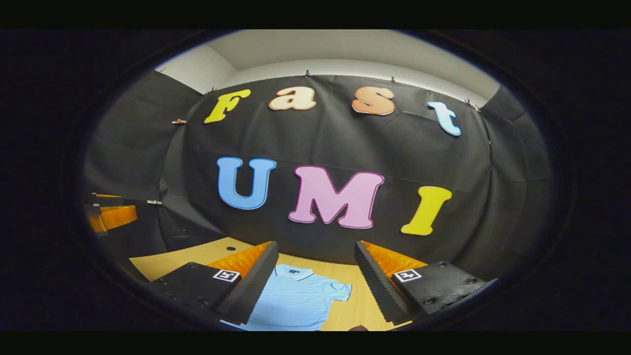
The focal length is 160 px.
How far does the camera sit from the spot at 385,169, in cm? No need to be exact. About 66 centimeters.
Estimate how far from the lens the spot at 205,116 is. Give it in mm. About 728 millimeters.
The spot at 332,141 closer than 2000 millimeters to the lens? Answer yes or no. Yes.
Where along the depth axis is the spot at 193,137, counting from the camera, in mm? About 706 millimeters.
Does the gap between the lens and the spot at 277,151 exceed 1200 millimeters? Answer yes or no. No.
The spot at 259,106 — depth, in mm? About 728 millimeters.
